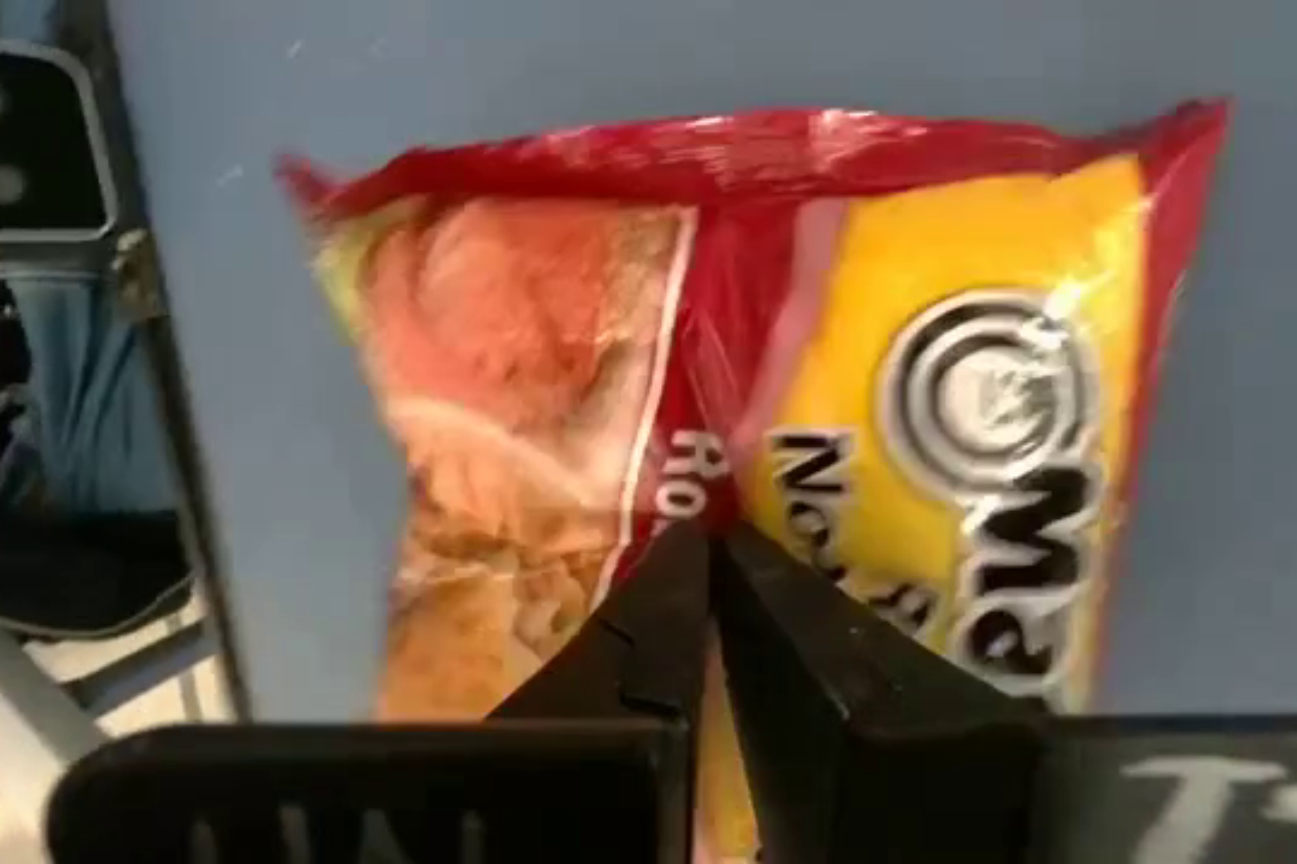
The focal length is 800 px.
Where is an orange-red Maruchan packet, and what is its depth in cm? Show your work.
Position in the image: (792, 321)
Opposite edges: (385, 419), (1148, 406)
Apparent size = √((1148 - 385)² + (419 - 406)²) = 763 px
True size ≈ 10.0 cm
Depth = focal length × true size / apparent size = 800 × 10.0 / 763 = 10.5 cm
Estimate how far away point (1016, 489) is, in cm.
8.9
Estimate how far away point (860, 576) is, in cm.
9.6
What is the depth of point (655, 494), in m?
0.11
